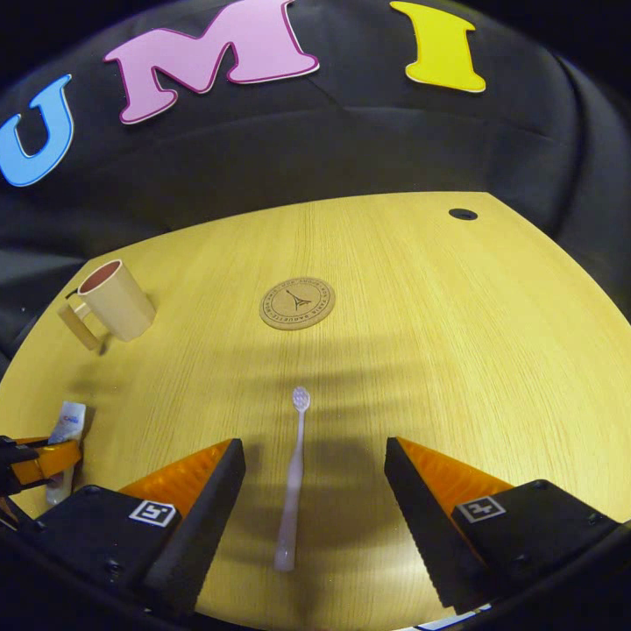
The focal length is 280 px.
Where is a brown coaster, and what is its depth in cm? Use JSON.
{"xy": [298, 303], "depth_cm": 33.7}
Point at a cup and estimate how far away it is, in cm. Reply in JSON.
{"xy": [111, 294], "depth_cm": 29.8}
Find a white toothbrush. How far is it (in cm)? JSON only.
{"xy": [287, 535], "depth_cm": 15.1}
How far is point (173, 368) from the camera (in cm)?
30.1
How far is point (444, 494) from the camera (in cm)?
8.0
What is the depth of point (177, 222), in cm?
58.4
